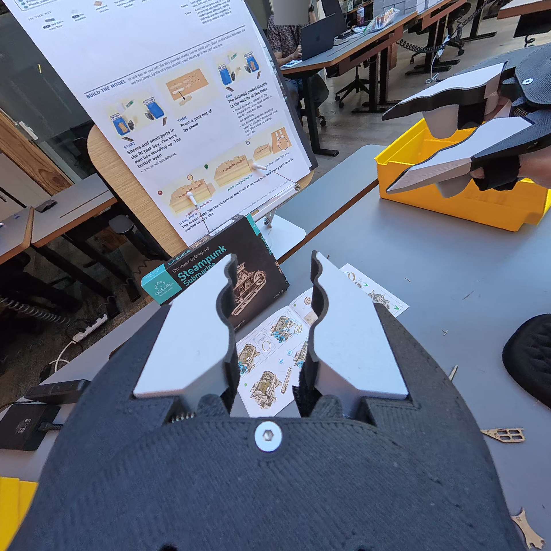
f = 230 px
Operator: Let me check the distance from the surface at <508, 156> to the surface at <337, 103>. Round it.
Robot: It's about 4.1 meters.
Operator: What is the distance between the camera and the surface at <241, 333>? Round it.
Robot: Somewhere near 0.4 meters.
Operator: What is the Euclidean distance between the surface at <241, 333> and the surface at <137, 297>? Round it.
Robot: It's about 1.7 meters.
